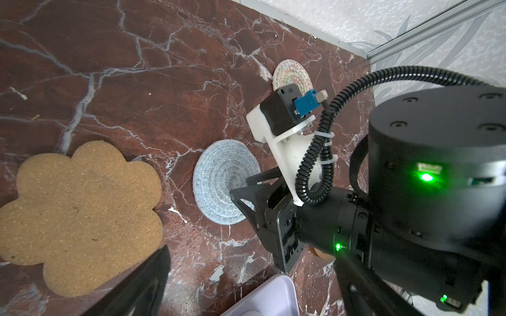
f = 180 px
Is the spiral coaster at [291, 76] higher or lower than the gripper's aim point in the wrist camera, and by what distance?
Nudge it 6.5 centimetres up.
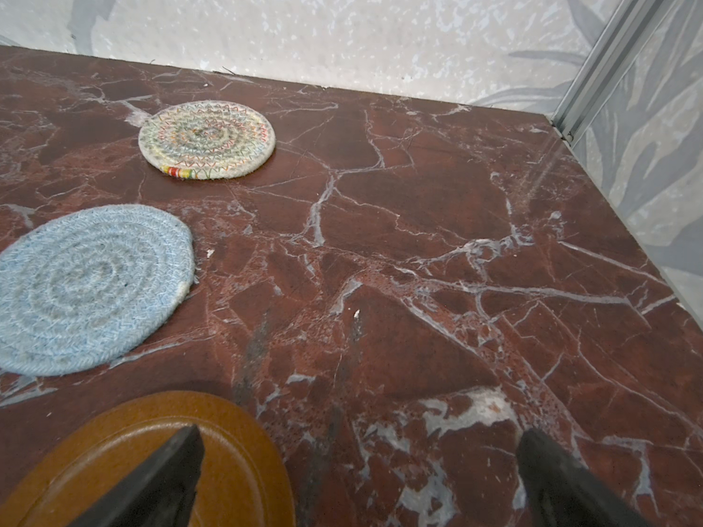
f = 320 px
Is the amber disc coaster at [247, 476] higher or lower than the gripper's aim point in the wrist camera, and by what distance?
Nudge it 4.8 centimetres down.
